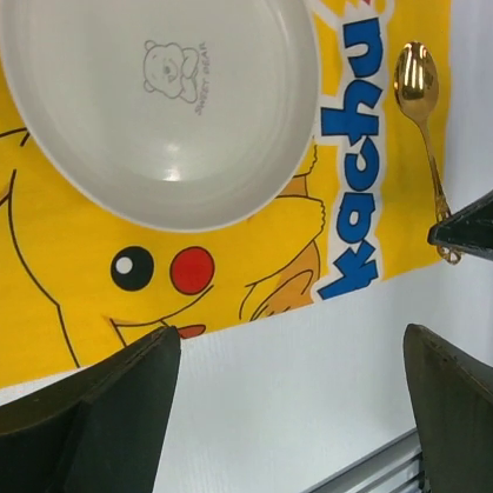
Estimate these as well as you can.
The sideways correction needed to align the end effector with the plate at (158, 102) is 8.3 centimeters to the left.
For the fingers to line up with the gold spoon at (417, 87), the hand should shift 11.4 centimeters to the right.
